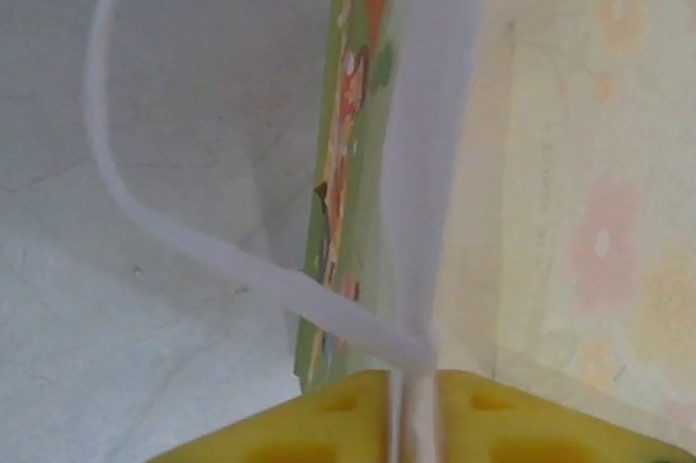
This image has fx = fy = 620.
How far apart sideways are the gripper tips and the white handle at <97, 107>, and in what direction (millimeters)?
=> 153 mm left
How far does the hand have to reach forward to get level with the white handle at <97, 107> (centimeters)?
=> 21.7 cm
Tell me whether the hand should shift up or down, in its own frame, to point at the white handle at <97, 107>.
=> down
